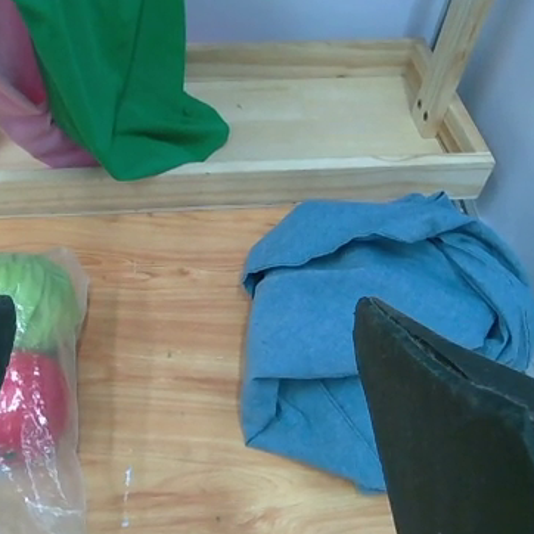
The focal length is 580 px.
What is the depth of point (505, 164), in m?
0.586
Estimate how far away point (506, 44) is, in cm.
58.8
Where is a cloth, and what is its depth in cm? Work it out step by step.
Position in the image: (412, 254)
Edges: (244, 430), (484, 225)
Size in the image = sqrt((484 - 244)^2 + (430 - 225)^2) = 316 px
Real size: about 24.9 cm
Distance from the camera = focal length * real size / size in the image = 580 * 24.9 / 316 = 45.7 cm
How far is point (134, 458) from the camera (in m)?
0.428
